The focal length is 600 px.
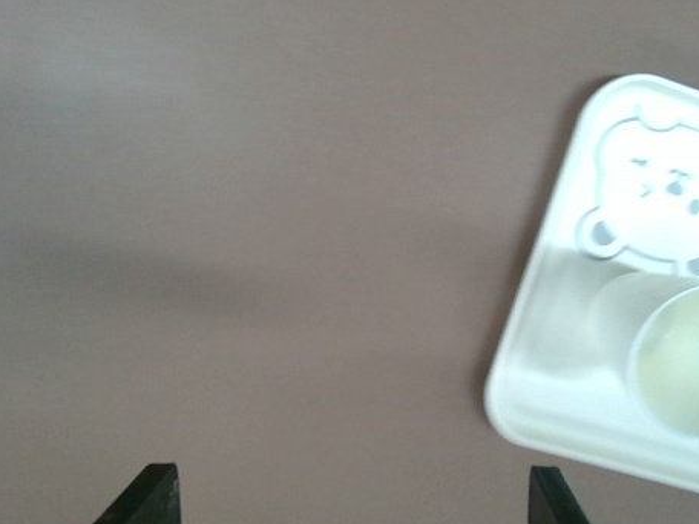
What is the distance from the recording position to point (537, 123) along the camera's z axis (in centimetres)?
32.6

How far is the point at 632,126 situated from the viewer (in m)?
0.320

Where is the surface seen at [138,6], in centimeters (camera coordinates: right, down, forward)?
(-11.1, -13.5, 32.3)

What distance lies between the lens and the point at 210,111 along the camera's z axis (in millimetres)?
331

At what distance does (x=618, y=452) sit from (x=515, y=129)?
0.204 meters

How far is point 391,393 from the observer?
0.354 metres

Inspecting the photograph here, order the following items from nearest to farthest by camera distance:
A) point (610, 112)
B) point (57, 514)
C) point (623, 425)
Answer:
point (610, 112)
point (623, 425)
point (57, 514)

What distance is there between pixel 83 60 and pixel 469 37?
8.19 inches

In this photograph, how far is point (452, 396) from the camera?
0.353 m

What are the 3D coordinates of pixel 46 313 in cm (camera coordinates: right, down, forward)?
(-17.3, 3.0, 35.2)

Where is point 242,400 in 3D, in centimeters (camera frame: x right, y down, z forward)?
(-6.3, 8.3, 35.7)

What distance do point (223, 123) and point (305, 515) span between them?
0.240m

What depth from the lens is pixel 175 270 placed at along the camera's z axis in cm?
34.6

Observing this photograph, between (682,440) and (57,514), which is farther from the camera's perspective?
(57,514)

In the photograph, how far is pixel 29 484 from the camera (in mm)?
369

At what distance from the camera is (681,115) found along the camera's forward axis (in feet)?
1.041

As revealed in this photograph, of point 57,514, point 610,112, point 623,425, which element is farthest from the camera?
point 57,514

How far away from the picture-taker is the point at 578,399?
1.125ft

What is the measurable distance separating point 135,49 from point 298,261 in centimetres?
14.2

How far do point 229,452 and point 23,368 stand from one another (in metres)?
0.129

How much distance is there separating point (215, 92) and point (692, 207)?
0.275 m

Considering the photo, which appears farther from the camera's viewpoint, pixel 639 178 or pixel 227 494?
pixel 227 494

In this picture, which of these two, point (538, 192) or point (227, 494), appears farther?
point (227, 494)
